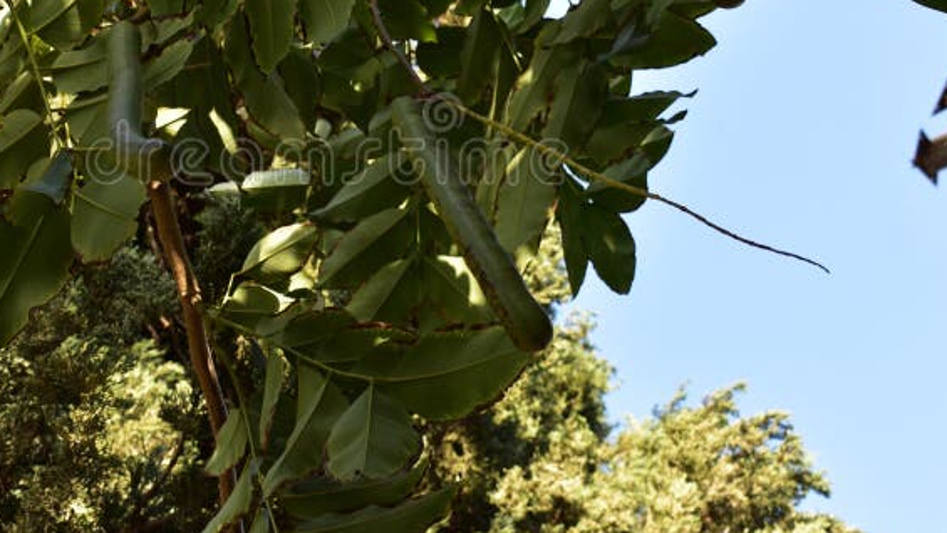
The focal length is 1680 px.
Input: Determine whether the dark green leaf at (445, 371) is narrower than 91 millimetres. Yes or no?
Output: Yes
Input: Is the thin twig at (624, 185) or the tree branch at (195, 332) the nearer one?
Output: Should be the thin twig.
